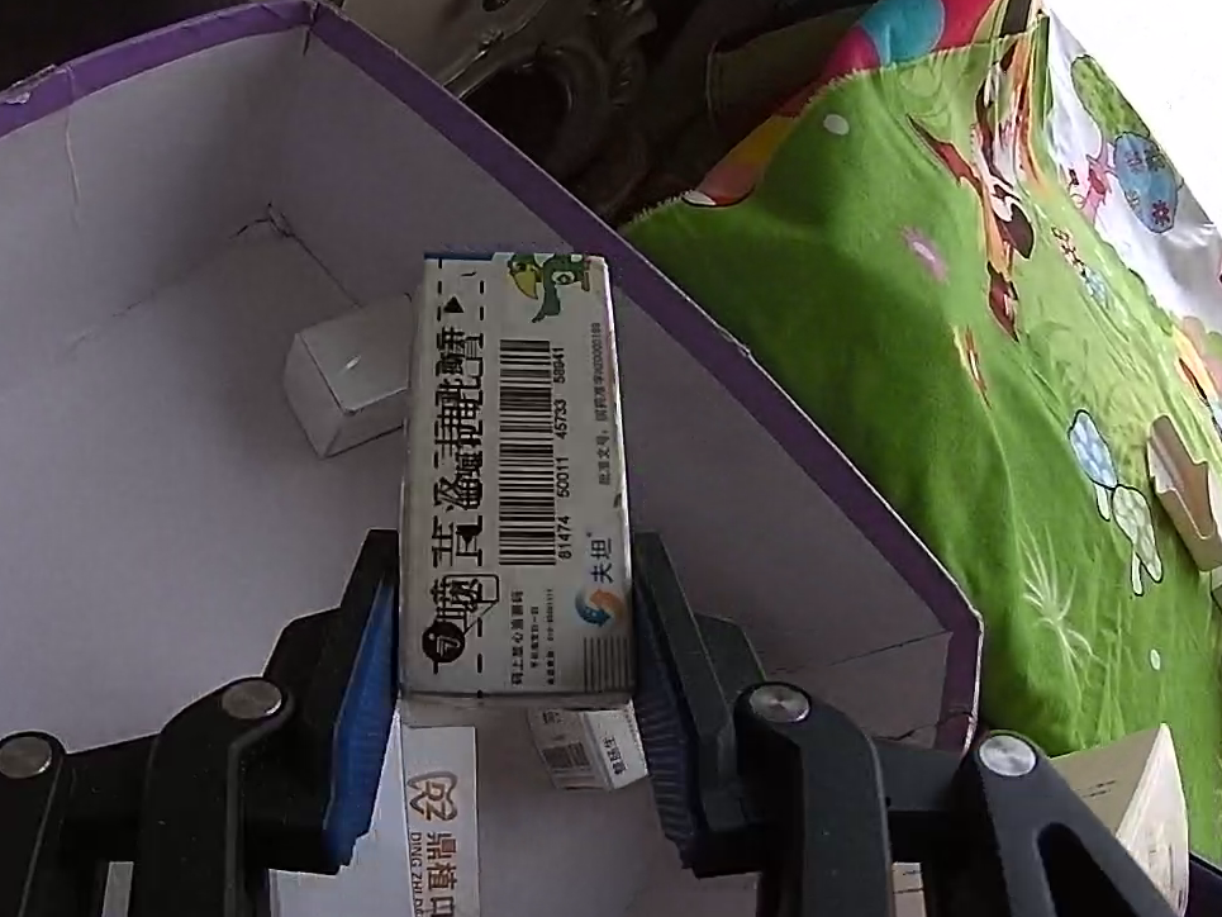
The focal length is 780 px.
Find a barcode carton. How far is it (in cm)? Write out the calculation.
Position in the image: (512, 452)
Edge pixels: (407, 478), (623, 478)
Span in the image = 623 - 407 = 216 px
Actual span ≈ 3.2 cm
Distance = focal length × actual span / span in the image = 780 × 3.2 / 216 = 11.6 cm
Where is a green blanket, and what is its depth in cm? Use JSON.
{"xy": [935, 246], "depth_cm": 25.1}
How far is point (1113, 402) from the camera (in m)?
0.333
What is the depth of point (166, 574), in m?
0.229
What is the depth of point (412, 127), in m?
0.234
